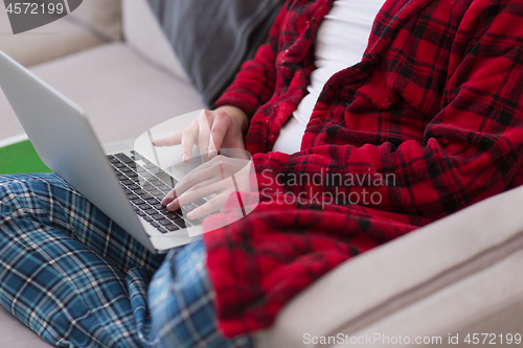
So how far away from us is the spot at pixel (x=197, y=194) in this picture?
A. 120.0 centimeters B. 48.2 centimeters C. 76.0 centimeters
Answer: A. 120.0 centimeters
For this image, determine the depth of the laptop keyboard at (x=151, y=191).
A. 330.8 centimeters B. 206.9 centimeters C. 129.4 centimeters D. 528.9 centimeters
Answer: C. 129.4 centimeters
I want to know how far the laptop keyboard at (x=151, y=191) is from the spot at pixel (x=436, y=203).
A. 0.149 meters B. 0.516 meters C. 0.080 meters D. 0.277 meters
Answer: B. 0.516 meters
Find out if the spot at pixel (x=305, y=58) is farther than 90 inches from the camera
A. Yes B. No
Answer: B. No
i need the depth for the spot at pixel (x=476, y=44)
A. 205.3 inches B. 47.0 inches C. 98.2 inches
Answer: B. 47.0 inches
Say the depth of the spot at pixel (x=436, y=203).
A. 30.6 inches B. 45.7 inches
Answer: B. 45.7 inches
